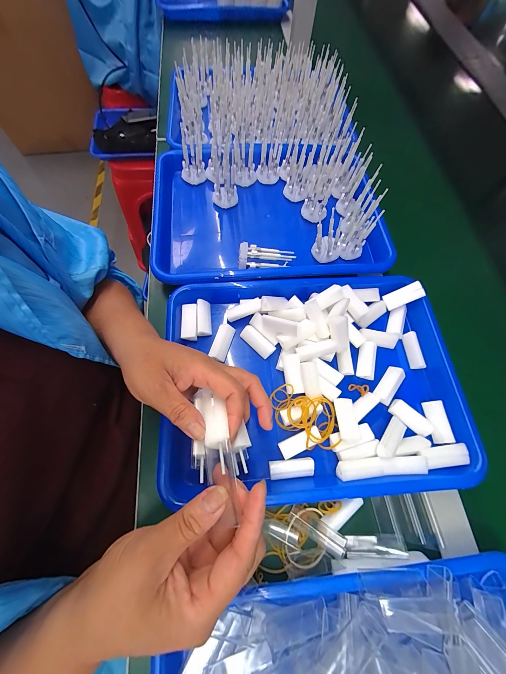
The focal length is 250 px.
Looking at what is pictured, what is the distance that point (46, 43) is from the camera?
1.051 metres

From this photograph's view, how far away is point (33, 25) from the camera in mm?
1014

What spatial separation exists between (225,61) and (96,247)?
1.410ft

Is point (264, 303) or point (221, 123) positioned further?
point (221, 123)

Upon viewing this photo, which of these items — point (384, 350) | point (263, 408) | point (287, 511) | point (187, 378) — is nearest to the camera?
point (187, 378)

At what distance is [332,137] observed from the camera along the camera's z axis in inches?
17.52

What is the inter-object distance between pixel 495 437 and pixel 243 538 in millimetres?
927

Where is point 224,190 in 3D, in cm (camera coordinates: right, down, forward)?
(-4.4, -23.0, 39.8)

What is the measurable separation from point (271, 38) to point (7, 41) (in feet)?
4.575

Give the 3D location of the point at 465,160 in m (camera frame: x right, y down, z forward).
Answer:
(0.673, -0.560, 0.803)

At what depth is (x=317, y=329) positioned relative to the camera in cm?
30.9

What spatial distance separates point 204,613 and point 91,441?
17.2cm

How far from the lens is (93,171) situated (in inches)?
53.34

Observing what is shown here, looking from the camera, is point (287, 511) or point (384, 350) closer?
point (287, 511)

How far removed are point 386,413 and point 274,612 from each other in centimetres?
21.6

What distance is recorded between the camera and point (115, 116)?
0.860m

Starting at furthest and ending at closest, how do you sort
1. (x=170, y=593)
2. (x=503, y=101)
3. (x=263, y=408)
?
(x=503, y=101)
(x=263, y=408)
(x=170, y=593)

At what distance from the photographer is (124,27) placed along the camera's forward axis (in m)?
0.764

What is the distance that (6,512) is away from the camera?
17.5 centimetres

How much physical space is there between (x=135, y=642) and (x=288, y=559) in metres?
0.151

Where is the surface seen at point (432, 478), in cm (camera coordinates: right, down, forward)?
(18.1, 14.3, 25.6)

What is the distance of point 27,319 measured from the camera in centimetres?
17.8

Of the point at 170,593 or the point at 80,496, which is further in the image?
the point at 80,496
